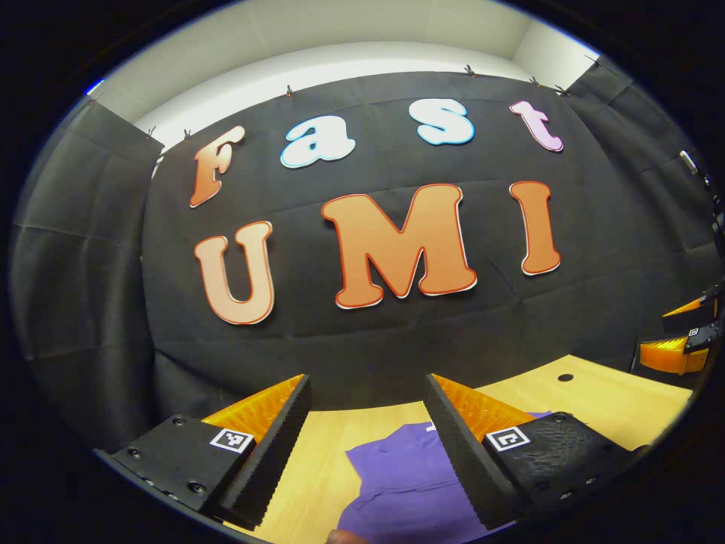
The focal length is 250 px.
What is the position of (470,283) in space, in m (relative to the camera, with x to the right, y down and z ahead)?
(0.299, 0.036, 0.619)

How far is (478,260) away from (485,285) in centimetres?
8.2

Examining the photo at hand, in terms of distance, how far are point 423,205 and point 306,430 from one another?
869 millimetres

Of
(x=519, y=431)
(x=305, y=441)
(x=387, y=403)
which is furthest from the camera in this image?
(x=387, y=403)

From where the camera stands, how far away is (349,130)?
0.680 meters

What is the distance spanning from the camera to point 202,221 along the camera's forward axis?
2.379ft

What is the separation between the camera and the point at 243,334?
696 mm

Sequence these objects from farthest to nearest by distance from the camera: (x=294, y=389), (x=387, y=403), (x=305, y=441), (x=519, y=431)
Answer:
1. (x=387, y=403)
2. (x=305, y=441)
3. (x=294, y=389)
4. (x=519, y=431)

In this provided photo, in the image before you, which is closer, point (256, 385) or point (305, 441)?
point (305, 441)

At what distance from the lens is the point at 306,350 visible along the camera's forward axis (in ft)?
2.235

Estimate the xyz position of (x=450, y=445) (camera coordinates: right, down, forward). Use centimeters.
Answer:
(4.1, 9.2, 7.9)

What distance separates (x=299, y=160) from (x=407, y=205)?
1.289 feet

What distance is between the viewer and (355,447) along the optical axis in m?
0.484

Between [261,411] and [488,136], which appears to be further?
[488,136]

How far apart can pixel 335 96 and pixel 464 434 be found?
1.067 metres

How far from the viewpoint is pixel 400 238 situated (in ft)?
2.094

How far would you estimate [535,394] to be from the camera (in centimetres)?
50.8

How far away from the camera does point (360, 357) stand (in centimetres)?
67.2

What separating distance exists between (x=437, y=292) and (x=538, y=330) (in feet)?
1.325

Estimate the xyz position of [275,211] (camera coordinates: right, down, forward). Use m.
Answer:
(-0.270, -0.214, 0.692)

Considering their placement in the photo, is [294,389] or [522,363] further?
[522,363]

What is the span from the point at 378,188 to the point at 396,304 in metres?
0.378

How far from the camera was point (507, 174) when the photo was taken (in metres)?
0.609
